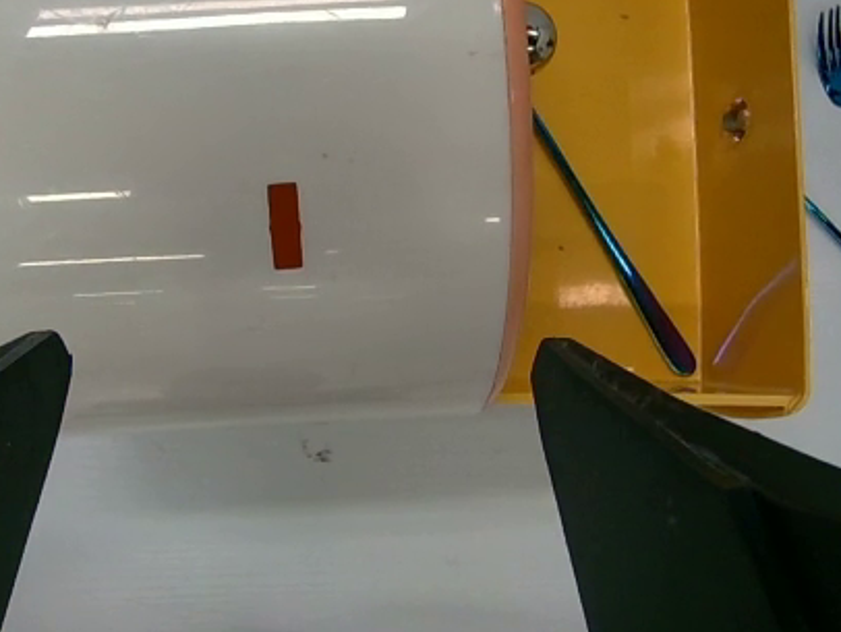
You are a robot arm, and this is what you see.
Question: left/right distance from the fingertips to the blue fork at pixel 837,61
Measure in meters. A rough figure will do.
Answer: 0.29 right

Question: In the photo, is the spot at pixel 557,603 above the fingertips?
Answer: no

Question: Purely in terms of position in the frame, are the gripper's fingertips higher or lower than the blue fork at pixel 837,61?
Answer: lower

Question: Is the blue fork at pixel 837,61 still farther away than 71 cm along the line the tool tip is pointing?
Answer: no

